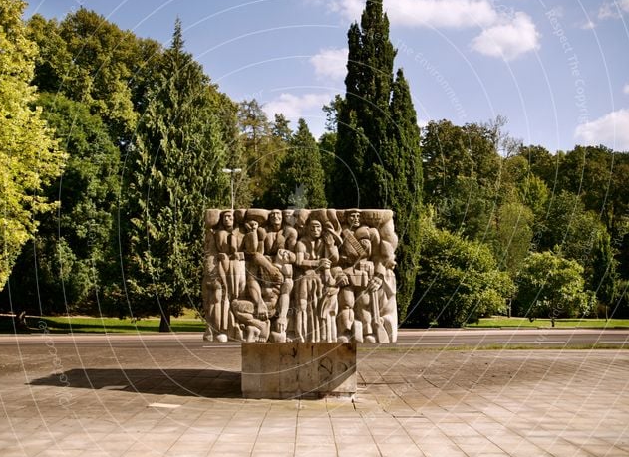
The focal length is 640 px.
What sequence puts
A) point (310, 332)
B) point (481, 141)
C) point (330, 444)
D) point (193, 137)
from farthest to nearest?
point (481, 141) → point (193, 137) → point (310, 332) → point (330, 444)

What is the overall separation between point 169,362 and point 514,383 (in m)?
9.23

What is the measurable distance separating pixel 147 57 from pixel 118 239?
1202cm

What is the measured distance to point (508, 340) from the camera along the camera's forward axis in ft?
88.0

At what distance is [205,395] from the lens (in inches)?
480

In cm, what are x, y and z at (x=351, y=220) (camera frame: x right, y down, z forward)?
(68, -15, 1186)

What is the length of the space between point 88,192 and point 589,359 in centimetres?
2333

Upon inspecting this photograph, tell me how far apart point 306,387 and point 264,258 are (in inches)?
102

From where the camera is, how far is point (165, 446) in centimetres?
796

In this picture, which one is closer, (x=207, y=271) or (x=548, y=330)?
(x=207, y=271)

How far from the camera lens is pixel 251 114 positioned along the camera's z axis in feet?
155

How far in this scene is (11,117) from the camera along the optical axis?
52.1ft

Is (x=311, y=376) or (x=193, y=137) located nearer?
(x=311, y=376)

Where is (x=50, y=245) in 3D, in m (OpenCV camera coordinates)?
(-12.91, 0.83, 30.73)

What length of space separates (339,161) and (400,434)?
20260mm

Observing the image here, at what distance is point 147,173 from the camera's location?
29554 millimetres

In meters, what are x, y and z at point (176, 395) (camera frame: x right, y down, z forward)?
(-2.62, 3.19, 12.02)

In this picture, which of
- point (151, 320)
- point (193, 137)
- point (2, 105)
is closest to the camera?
point (2, 105)

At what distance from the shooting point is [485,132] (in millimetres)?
46680

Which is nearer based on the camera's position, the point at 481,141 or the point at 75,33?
the point at 75,33

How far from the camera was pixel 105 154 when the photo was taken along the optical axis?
31.6 m

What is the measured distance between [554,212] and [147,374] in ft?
133

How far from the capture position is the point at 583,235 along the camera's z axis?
45.5 m
